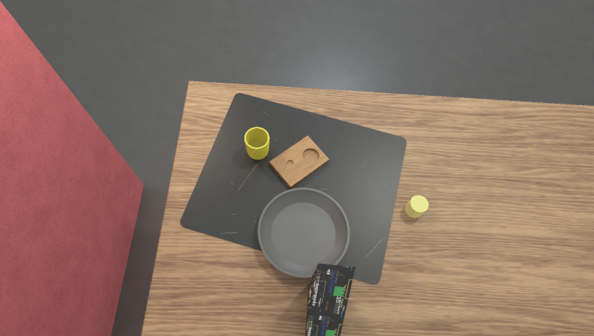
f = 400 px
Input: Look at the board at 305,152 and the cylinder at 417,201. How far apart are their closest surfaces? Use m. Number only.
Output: 0.161
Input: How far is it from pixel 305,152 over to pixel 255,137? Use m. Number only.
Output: 0.098
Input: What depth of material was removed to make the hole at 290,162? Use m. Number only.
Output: 0.003
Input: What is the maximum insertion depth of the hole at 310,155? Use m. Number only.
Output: 0.006
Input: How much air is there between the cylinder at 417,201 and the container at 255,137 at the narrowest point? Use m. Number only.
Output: 0.269
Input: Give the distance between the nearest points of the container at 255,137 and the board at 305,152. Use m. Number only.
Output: 0.015
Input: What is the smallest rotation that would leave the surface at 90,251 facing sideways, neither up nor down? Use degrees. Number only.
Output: 0
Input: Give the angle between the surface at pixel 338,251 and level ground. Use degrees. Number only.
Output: 40
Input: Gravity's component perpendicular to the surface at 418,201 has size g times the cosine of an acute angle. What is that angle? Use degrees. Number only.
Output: 0
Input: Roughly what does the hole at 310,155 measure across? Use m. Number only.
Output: 0.032
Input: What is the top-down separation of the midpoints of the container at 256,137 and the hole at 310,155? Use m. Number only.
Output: 0.100
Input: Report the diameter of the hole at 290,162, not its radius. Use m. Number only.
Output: 0.012
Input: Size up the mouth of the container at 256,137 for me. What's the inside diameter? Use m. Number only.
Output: 0.040
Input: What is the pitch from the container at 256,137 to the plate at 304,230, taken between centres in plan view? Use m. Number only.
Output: 0.181
